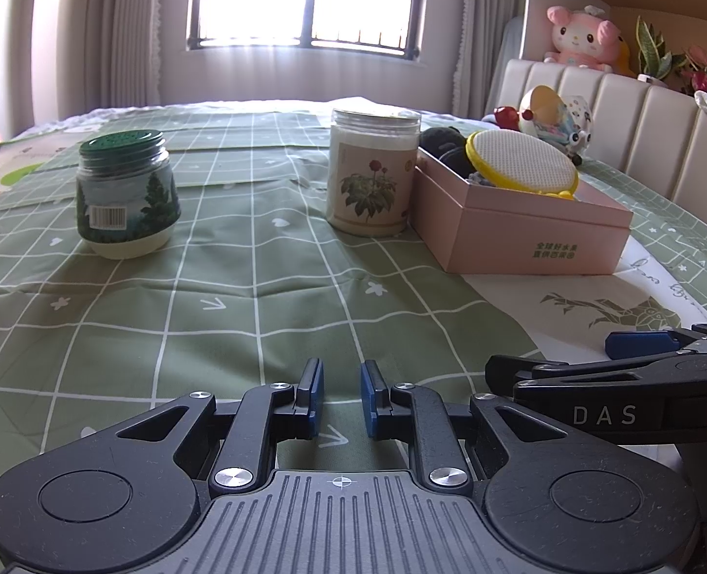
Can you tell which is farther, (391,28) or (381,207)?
(391,28)

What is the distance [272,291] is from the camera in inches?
8.34

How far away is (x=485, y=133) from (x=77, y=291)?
35.8cm

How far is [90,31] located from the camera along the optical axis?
124.2 cm

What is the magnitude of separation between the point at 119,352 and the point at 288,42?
221.5 centimetres

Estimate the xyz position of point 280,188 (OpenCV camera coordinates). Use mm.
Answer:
(-73, -100, 352)

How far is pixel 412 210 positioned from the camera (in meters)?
0.308

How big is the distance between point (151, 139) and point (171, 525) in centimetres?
23.6

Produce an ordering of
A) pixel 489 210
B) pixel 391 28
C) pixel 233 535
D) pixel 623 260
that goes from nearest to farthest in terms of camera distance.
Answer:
1. pixel 233 535
2. pixel 489 210
3. pixel 623 260
4. pixel 391 28

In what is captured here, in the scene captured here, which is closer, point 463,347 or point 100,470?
point 100,470

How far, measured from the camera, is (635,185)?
0.692 m

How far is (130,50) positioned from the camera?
1386 millimetres

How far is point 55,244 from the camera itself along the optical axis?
21.9 cm

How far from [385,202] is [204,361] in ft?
0.610

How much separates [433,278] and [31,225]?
363 mm

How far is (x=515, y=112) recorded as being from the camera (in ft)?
2.909

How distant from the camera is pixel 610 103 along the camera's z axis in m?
0.797

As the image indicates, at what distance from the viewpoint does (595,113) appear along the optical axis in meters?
0.864

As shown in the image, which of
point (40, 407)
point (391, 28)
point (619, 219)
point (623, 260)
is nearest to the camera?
point (40, 407)

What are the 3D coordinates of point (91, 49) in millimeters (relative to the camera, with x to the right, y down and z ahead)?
(-1460, -1341, 1305)

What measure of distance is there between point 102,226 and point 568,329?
321 millimetres

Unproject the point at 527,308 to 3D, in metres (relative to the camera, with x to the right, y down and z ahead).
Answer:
(0.117, 0.015, 0.226)
